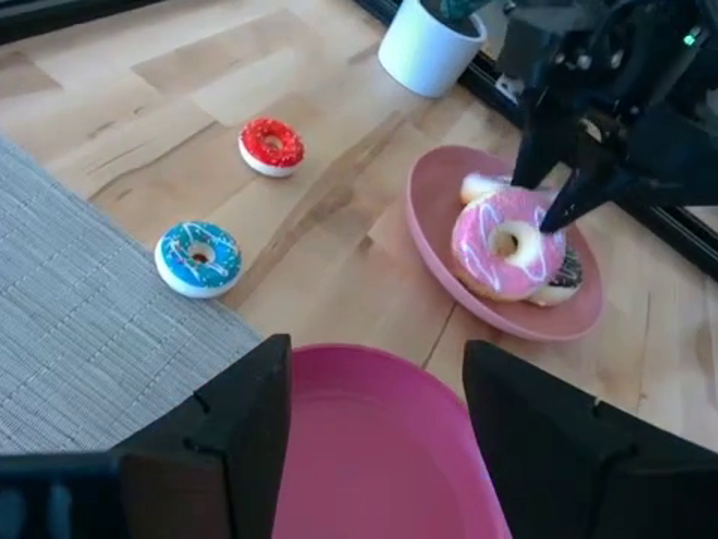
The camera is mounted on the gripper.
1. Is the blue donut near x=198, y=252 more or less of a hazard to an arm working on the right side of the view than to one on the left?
less
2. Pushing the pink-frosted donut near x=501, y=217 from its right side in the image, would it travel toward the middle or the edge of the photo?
the middle
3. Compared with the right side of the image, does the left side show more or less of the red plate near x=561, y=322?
less
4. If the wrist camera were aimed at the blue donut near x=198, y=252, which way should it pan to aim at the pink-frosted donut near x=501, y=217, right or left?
right
